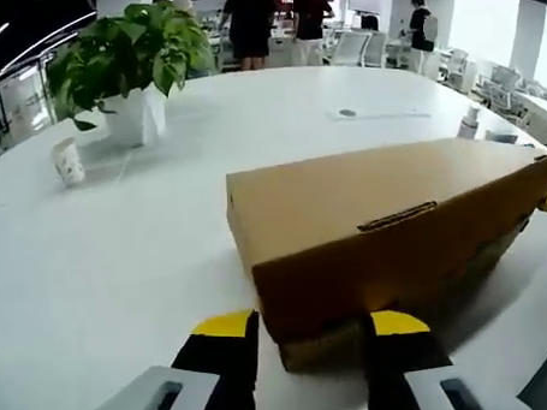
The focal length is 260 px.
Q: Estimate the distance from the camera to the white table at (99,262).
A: Roughly 10.5 inches.
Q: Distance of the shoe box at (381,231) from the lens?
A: Roughly 3.3 inches.
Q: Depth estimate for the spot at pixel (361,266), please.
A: Roughly 3.5 inches.
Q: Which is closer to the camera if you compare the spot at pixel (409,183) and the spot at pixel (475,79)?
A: The spot at pixel (409,183).
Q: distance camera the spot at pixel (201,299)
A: Roughly 9.1 inches.
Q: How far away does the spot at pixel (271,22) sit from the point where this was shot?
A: Roughly 90.4 inches.
